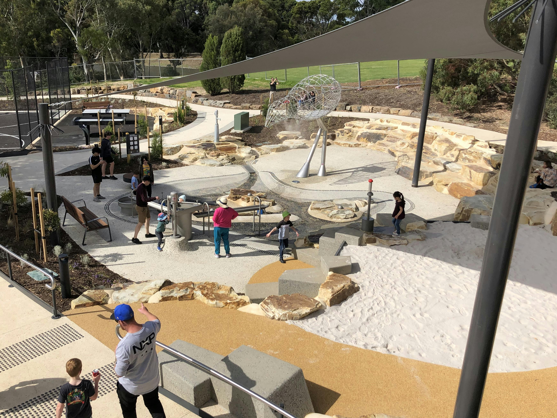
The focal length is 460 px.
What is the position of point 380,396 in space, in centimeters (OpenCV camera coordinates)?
(122, 224, 564)

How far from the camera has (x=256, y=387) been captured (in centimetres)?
477

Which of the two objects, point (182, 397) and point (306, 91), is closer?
point (182, 397)

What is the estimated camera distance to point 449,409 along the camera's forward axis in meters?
5.49

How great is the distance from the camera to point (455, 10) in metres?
5.40

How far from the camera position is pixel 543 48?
9.67 feet

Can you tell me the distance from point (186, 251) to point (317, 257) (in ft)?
9.43

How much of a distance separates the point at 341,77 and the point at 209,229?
90.4 ft

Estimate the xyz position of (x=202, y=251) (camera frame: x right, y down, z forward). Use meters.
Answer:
(-1.67, 0.93, 10.19)

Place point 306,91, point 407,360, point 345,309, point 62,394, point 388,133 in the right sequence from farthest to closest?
point 388,133, point 306,91, point 345,309, point 407,360, point 62,394

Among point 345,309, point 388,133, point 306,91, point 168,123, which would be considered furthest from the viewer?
point 168,123

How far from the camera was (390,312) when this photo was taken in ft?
24.7

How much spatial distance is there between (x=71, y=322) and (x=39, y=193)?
3.16 m

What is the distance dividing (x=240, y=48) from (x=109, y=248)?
84.0ft

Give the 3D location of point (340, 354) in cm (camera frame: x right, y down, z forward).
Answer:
(84, 199, 642)

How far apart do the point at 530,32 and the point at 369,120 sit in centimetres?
1929

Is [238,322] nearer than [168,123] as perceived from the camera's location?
Yes

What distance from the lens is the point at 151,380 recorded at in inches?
172

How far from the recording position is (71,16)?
4626 cm

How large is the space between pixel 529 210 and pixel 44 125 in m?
11.0

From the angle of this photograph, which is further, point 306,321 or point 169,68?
point 169,68

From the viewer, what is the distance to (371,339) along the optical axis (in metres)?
6.87

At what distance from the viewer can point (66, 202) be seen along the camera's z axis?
1054cm
